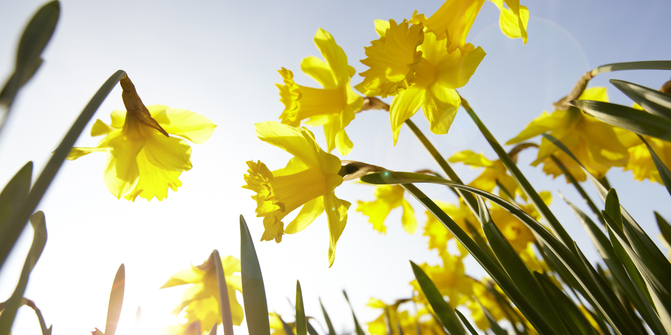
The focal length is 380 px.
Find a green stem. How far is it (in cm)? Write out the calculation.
Position in the image: (522, 181)
Opposite edges: (459, 95), (576, 254)
Size in the image = √((576 - 459)² + (254 - 95)²) = 197 px
Physical size ≈ 13.0 cm
Depth = focal length × physical size / size in the image = 380 × 13.0 / 197 = 25.1 cm
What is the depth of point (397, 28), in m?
0.280
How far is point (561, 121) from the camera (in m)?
0.341
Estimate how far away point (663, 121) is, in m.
0.194
